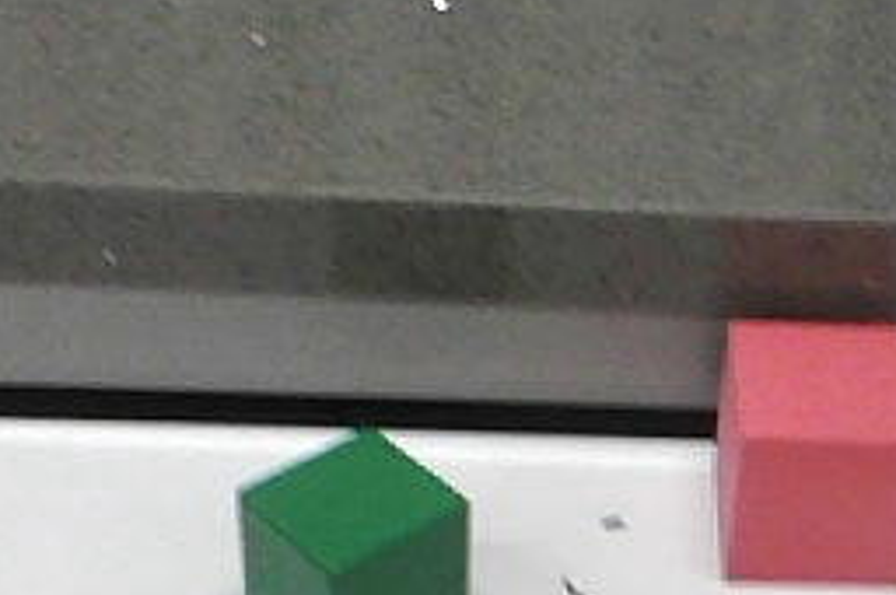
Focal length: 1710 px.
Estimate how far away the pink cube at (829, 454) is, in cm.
52.9
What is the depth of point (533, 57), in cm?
61.8
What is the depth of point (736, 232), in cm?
53.6
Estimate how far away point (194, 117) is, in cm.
57.0
